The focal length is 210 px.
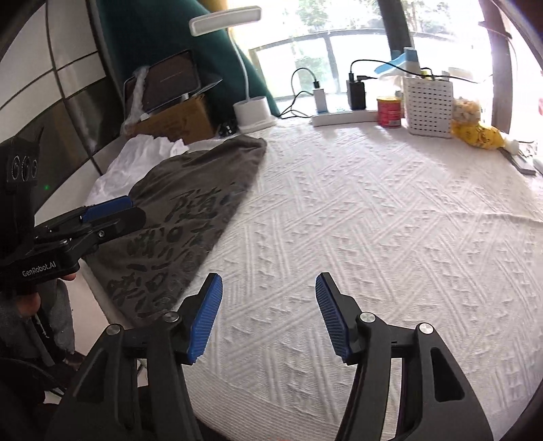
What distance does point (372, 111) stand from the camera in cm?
38.6

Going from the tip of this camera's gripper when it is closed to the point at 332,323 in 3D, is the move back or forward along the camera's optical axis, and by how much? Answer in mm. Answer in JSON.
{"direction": "back", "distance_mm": 47}

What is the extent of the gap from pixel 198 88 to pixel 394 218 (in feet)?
1.767

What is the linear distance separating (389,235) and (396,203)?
0.050 metres

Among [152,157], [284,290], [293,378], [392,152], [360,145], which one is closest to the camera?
[293,378]

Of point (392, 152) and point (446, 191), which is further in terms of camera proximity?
point (392, 152)

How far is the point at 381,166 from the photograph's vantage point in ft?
0.846

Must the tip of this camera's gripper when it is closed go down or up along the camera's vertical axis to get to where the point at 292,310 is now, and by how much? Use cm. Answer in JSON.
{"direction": "down", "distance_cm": 3.1}

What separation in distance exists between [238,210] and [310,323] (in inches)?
6.56

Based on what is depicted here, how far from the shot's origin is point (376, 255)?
160 mm

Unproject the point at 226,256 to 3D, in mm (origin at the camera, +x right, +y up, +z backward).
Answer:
(-42, -36, -206)

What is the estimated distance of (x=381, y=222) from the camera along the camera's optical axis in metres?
0.184

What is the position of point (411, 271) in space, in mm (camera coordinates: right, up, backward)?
(117, -41, -138)

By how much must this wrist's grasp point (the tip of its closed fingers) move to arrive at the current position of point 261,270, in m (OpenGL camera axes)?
(-0.008, -0.007, -0.055)

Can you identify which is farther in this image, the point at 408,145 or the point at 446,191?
the point at 408,145

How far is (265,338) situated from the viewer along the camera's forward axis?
0.445ft

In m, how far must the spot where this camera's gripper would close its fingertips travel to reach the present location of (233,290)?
0.060

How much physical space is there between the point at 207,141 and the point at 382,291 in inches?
19.88

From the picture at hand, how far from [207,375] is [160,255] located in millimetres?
153

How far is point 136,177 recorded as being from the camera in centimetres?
40.2

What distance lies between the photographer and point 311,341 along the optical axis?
0.126 m

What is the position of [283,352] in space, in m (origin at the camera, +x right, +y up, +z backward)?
(0.010, -0.091, -0.124)

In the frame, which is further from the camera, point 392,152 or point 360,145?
point 360,145

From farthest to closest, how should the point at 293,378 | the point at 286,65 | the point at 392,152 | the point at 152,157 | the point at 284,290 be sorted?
1. the point at 286,65
2. the point at 152,157
3. the point at 392,152
4. the point at 284,290
5. the point at 293,378

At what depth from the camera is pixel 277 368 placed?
117 mm

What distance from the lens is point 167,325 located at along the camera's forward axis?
68 millimetres

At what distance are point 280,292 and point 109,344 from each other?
131 millimetres
